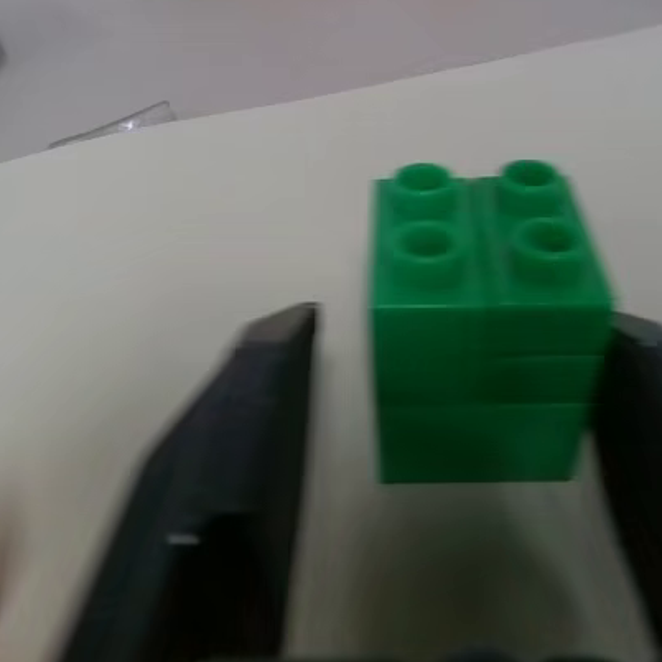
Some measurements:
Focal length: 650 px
**What's the minimum gripper opening that fits around the green cube at x=486, y=326? I need it in m. A rough figure will do.**
~0.03 m

**What would the green cube at x=486, y=326 measure tip to tip? I need it in m. A rough figure will do.**
~0.05 m

